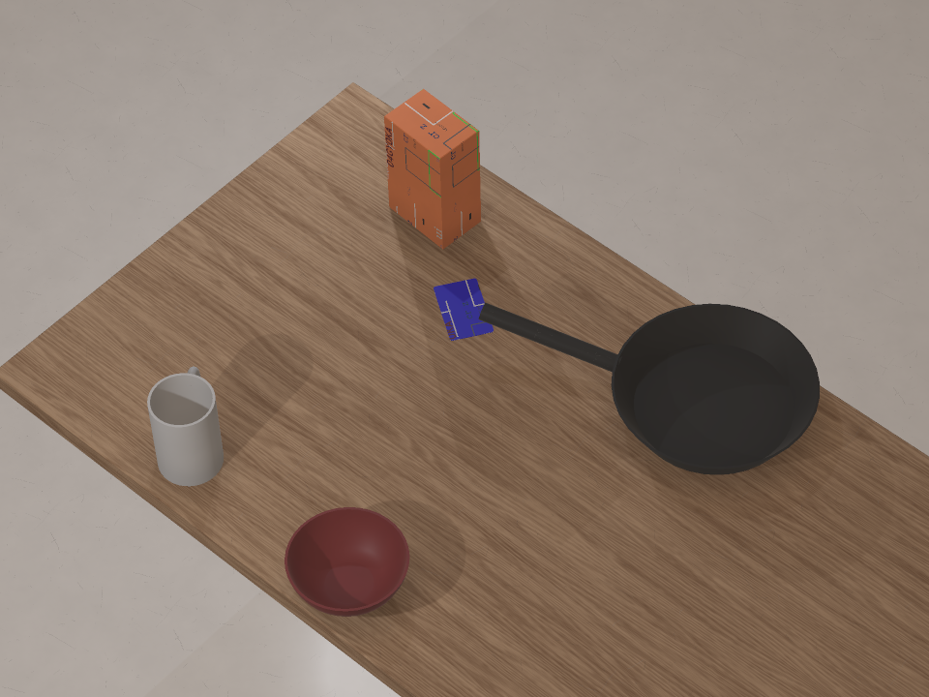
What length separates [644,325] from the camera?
333.4 cm

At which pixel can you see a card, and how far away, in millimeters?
[462, 309], 3411 millimeters

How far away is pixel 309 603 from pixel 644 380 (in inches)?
19.92

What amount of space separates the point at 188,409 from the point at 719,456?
611 mm

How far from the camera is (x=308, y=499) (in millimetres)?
3244

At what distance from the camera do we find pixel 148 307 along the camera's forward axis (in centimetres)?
342.2

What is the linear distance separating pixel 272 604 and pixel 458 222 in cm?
84.3

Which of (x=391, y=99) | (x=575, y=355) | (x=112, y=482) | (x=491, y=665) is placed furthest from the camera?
(x=391, y=99)

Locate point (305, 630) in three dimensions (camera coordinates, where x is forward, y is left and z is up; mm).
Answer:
(4038, 226, -400)

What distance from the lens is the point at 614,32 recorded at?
187.41 inches

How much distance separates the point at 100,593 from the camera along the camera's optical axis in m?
4.083

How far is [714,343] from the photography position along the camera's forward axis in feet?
11.048

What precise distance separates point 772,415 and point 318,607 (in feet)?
1.938

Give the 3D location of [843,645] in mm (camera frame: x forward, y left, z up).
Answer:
(3110, -414, -324)

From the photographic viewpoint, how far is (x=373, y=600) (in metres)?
3.150

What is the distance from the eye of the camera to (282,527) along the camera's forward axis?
322.0 centimetres

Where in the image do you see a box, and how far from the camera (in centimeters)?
[433,168], 336.8 centimeters

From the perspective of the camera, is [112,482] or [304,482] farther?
[112,482]
